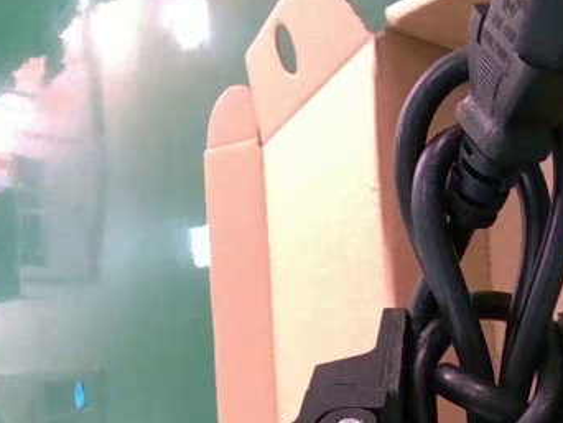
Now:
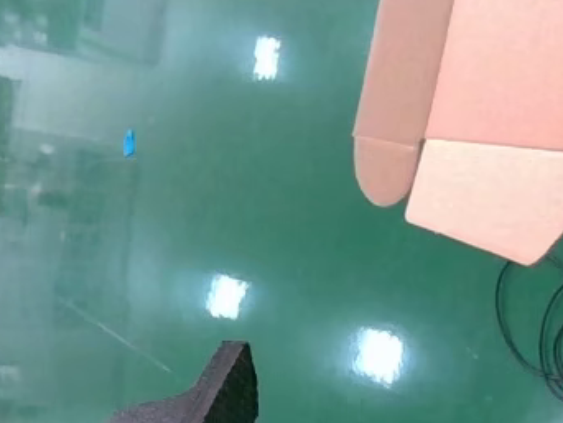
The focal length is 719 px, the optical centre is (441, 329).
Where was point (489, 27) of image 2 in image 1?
hidden
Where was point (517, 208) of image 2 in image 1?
out of view
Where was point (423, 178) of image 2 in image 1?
out of view
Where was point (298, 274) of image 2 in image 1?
out of view
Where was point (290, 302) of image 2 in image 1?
out of view
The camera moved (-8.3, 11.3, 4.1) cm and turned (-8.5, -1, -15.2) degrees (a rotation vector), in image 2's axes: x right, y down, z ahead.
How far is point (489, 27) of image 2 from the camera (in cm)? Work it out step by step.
Same point in image 1: hidden, so can't triangulate
Estimated depth: about 34.2 cm
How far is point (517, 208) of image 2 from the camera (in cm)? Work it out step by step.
Same point in image 1: out of view, so can't triangulate
Estimated depth: about 30.4 cm
